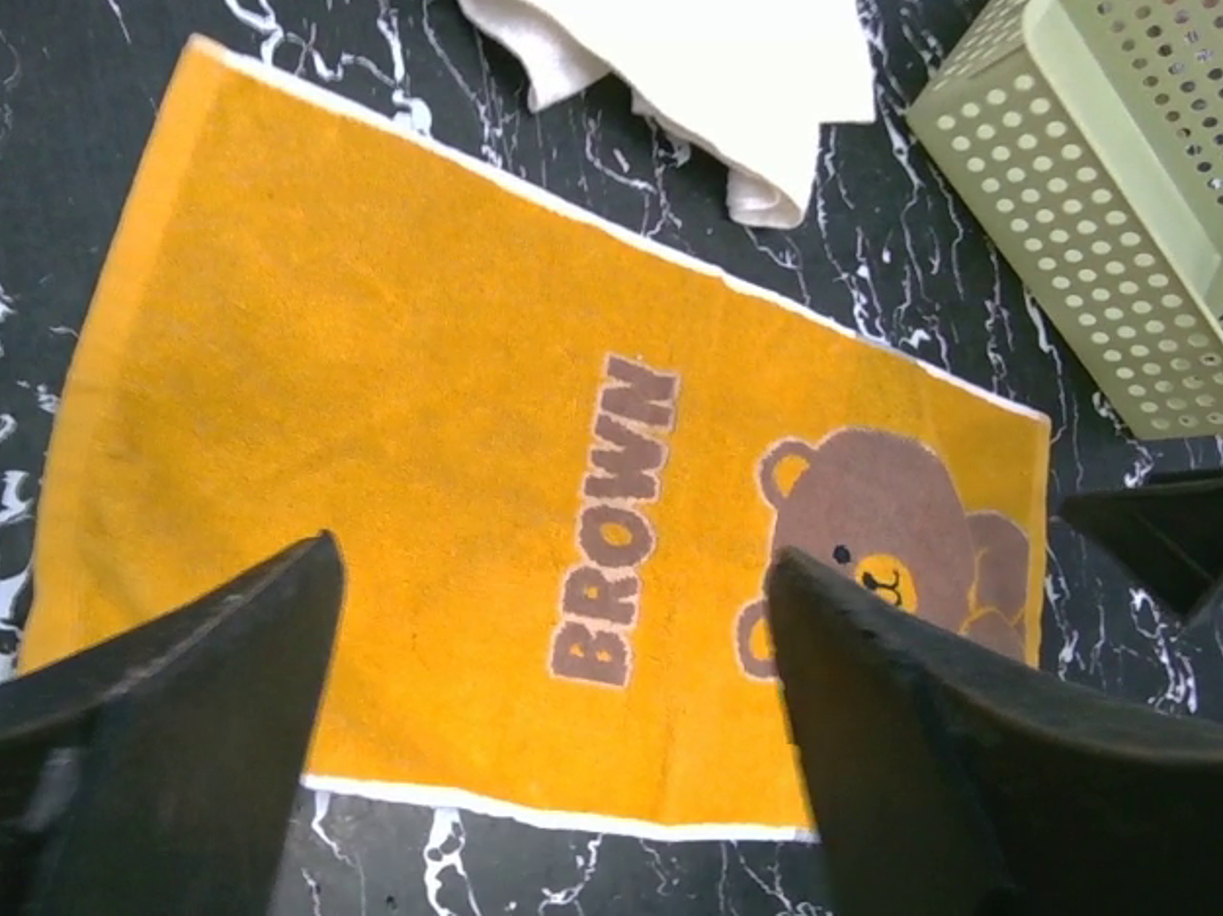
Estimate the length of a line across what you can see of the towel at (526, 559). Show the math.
Real span ≈ 25.2 cm
Edge pixels: (428, 801), (653, 247)
Apparent span = √((653 - 428)² + (801 - 247)²) = 598 px
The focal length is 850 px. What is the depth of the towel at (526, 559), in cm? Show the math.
Distance from the camera = focal length · real span / apparent span = 850 · 25.2 / 598 = 35.8 cm
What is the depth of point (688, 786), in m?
0.363
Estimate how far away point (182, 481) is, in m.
0.288
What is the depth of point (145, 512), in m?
0.282
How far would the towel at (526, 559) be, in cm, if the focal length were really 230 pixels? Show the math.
Distance from the camera = focal length · real span / apparent span = 230 · 25.2 / 598 = 9.7 cm
